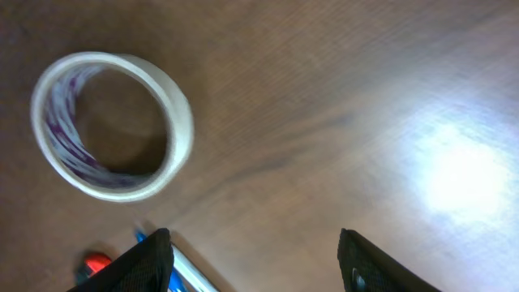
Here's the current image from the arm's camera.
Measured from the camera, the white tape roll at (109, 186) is 174 millimeters away.
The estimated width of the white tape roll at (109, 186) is 92 millimeters.
